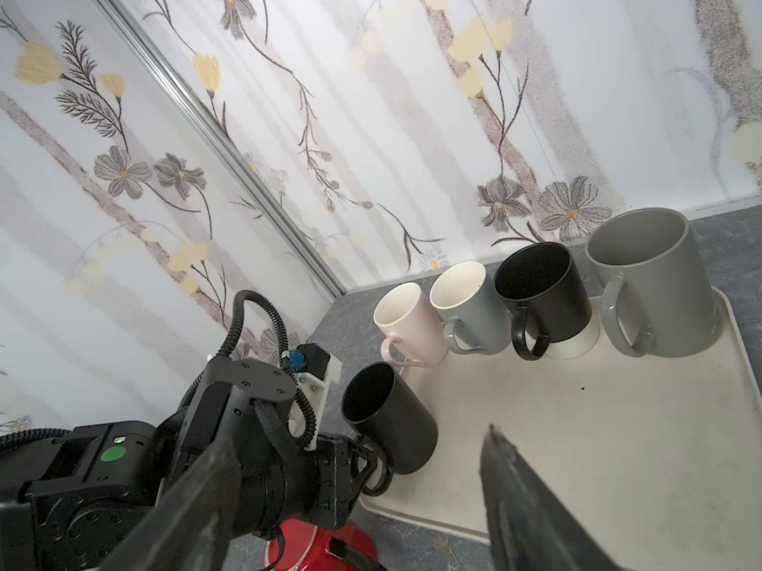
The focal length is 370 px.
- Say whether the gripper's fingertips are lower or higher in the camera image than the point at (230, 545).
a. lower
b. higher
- b.
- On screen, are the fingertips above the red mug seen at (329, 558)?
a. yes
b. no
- a.
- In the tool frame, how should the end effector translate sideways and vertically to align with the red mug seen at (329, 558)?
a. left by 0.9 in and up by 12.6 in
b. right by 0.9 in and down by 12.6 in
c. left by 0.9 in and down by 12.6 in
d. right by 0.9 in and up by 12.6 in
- c.
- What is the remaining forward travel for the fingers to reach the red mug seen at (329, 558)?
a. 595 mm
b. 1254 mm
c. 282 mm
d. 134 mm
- d.
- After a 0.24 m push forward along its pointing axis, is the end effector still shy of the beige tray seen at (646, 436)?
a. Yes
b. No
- b.
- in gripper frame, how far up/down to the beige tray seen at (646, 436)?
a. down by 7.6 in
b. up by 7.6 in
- a.
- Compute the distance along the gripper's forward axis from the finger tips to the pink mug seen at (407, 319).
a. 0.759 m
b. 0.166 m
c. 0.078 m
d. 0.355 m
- d.
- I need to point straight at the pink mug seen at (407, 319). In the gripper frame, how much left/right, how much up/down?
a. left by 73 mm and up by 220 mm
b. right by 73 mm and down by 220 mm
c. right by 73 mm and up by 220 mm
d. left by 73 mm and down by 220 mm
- b.
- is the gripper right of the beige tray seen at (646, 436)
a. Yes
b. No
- b.
